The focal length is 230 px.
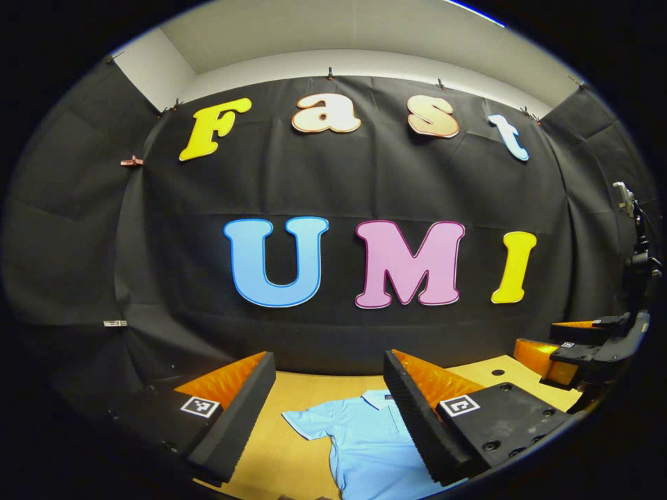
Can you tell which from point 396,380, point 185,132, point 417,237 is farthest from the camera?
point 185,132

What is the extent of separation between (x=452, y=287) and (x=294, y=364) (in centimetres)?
63.1

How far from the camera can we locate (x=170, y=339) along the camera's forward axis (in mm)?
589

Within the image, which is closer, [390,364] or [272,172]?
[390,364]

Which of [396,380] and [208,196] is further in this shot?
[208,196]

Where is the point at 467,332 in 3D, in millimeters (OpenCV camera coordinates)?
(474, 324, 626)

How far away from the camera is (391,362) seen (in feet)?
0.416

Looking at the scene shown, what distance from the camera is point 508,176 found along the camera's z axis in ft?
2.054

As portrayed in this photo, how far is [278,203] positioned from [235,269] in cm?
27.5

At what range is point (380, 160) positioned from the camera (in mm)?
668

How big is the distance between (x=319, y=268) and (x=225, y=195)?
435mm

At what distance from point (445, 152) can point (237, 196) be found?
0.750m

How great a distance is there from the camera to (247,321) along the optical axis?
2.180 ft

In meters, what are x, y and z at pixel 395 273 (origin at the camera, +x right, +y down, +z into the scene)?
(0.184, 0.080, 0.635)

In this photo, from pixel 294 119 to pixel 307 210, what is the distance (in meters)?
0.439

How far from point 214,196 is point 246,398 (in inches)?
30.57

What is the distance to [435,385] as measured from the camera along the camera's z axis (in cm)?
8.7

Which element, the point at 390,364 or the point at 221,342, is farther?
the point at 221,342

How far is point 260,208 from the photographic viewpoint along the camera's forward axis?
2.214 ft

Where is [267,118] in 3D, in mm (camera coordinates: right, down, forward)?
(-256, -596, 711)

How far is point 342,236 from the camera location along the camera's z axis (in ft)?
2.147

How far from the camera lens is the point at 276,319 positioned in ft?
2.168

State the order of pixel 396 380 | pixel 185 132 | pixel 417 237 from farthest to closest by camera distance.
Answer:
pixel 185 132 → pixel 417 237 → pixel 396 380
